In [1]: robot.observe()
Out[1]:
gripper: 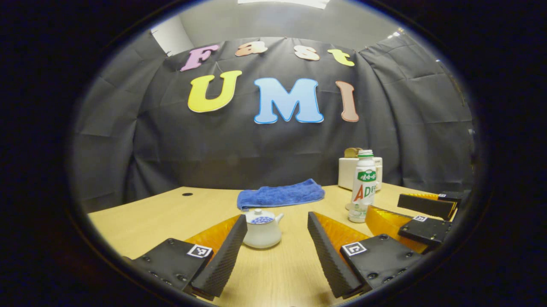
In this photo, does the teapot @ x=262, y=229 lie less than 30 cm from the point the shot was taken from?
Yes.
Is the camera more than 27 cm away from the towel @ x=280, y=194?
Yes.
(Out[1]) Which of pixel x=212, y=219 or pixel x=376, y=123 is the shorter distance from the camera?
Looking at pixel x=212, y=219 and pixel x=376, y=123, the camera sits closer to pixel x=212, y=219.
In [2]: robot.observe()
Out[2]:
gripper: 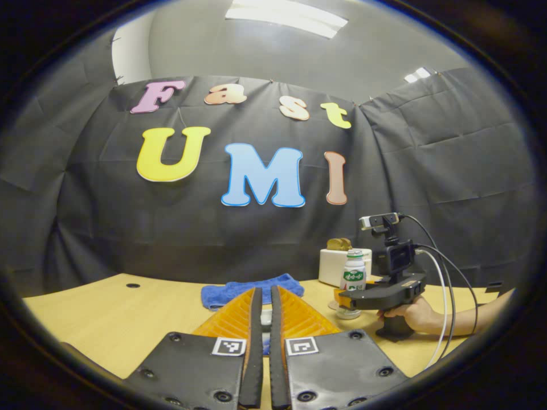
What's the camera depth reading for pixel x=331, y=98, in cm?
The camera's distance to pixel x=331, y=98 comes out to 109.4 cm.
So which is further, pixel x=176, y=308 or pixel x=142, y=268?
Between pixel x=176, y=308 and pixel x=142, y=268, the greater distance from the camera belongs to pixel x=142, y=268.
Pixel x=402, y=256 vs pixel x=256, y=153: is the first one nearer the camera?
Yes.
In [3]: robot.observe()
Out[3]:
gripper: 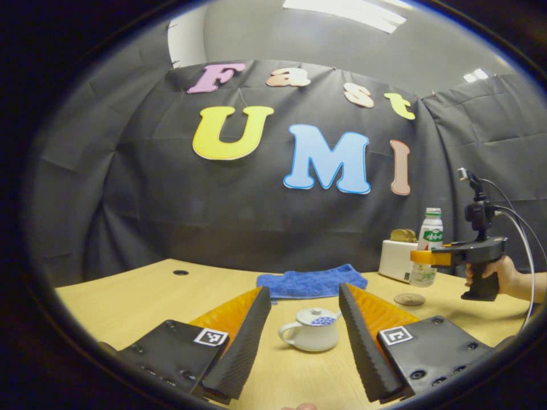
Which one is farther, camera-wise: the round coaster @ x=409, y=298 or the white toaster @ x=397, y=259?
Comparing the round coaster @ x=409, y=298 with the white toaster @ x=397, y=259, the object at greater depth is the white toaster.
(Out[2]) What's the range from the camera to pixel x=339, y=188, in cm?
The image puts pixel x=339, y=188 at a depth of 92.2 cm.
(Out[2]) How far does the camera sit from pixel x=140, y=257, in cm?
The distance from the camera to pixel x=140, y=257 is 61.2 cm.
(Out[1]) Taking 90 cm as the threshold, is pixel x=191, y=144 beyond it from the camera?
No.
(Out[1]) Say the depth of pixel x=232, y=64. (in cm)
The z-distance from the camera to pixel x=232, y=64 is 67.4 cm.
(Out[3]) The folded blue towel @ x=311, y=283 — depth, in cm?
Along the camera's viewing axis, the folded blue towel @ x=311, y=283 is 50.9 cm out.
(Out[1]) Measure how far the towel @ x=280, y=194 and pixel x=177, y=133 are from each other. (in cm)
Straight-line distance, the towel @ x=280, y=194 to pixel x=177, y=133: 70.0 cm.
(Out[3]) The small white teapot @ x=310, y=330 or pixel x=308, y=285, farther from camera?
Comparing how far the small white teapot @ x=310, y=330 and pixel x=308, y=285 are from the camera, the farther is pixel x=308, y=285.
